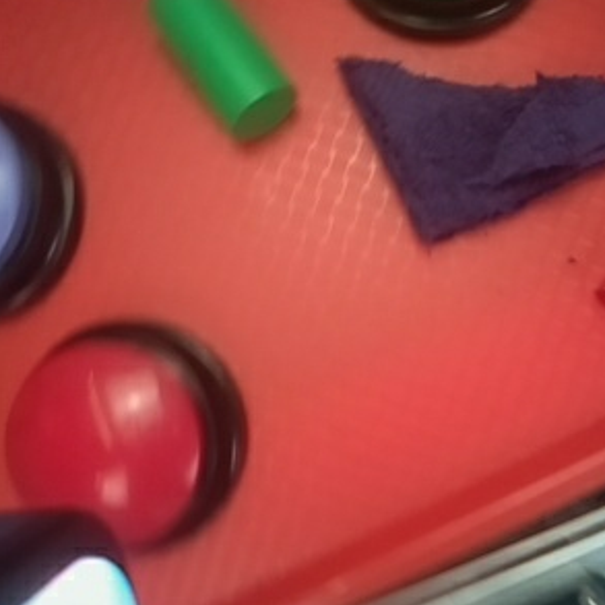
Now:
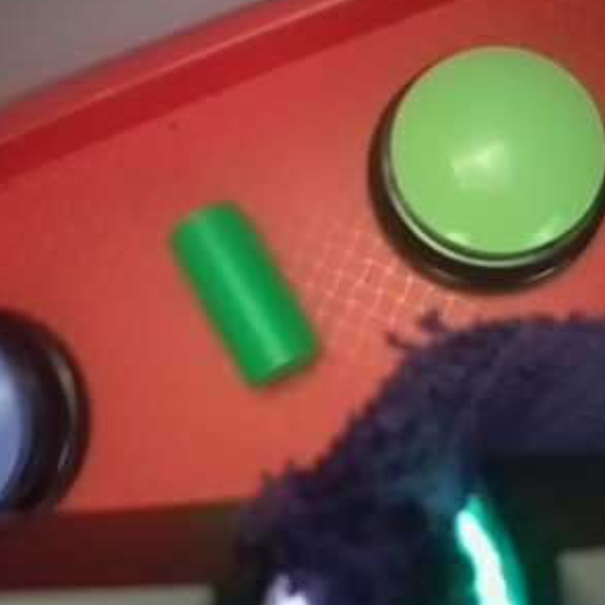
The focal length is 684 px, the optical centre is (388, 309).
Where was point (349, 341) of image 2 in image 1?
[323, 94]
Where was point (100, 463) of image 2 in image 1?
[95, 234]
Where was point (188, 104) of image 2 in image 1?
out of view
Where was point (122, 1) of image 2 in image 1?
out of view
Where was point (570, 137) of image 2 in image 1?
out of view
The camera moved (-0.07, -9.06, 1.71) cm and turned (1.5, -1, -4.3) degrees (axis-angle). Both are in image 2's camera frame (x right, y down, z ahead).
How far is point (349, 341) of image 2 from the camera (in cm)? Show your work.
In image 1: (323, 94)
Lens distortion: small
Without the rotation = (323, 94) rotated by (-1.5, 1, 4.3) degrees = (351, 110)
Shift in y = 110 − 341 = -231 px
Pixels from centre = 110 − 309 = -199 px
Depth = (focal length × move down − pixels from centre × move ahead) ÷ shift = (684 × (-9.06) − (-199) × 1.71) ÷ (-231) = (-6197.04 − (-340.29)) ÷ (-231) = -5856.75 ÷ (-231) = 25.4 cm
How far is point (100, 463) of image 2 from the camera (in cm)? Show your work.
In image 1: (95, 234)
Lens distortion: small
Without the rotation = (95, 234) rotated by (-1.5, 1, 4.3) degrees = (116, 231)
Shift in y = 231 − 463 = -232 px
Pixels from centre = 231 − 309 = -78 px
Depth = (focal length × move down − pixels from centre × move ahead) ÷ shift = (684 × (-9.06) − (-78) × 1.71) ÷ (-232) = (-6197.04 − (-133.38)) ÷ (-232) = -6063.66 ÷ (-232) = 26.1 cm
